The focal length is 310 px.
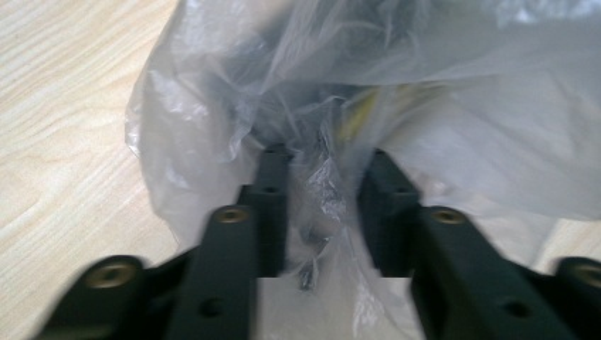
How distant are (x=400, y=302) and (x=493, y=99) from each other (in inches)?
4.77

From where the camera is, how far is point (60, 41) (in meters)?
0.17

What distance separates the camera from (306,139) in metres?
0.14

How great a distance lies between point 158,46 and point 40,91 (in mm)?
66

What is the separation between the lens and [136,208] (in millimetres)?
153

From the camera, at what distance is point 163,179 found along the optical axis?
15.3 centimetres

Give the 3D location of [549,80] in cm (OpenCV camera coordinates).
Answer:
(14.3, -5.2, 17.6)

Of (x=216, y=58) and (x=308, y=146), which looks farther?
(x=216, y=58)

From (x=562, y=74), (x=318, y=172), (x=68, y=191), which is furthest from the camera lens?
(x=562, y=74)

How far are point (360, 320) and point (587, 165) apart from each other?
5.89 inches

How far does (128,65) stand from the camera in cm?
17.0

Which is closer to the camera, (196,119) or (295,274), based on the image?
(295,274)

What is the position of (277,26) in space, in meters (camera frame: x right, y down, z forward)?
(-0.013, -0.077, 0.163)

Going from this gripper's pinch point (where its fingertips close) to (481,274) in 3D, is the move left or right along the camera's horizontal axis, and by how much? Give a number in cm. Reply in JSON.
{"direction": "right", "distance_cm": 2.4}

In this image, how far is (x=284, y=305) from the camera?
0.14 metres

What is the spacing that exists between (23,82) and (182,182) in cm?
10.6

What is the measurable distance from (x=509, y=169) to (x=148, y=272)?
0.575ft

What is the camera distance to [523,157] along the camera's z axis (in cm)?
16.4

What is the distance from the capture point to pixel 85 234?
0.15 m

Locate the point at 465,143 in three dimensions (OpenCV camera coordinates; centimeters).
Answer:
(8.8, -1.4, 16.4)

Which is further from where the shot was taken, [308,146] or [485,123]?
[485,123]

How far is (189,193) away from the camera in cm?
15.0

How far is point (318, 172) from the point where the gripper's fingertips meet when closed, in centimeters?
2.2

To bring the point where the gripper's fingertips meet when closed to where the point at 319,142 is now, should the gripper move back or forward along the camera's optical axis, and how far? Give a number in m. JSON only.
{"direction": "forward", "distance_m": 0.026}

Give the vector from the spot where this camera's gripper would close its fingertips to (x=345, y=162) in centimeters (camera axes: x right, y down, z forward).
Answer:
(0.9, -0.5, 1.7)

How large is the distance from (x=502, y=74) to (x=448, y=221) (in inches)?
5.57

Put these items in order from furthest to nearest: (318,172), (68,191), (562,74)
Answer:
(562,74), (68,191), (318,172)
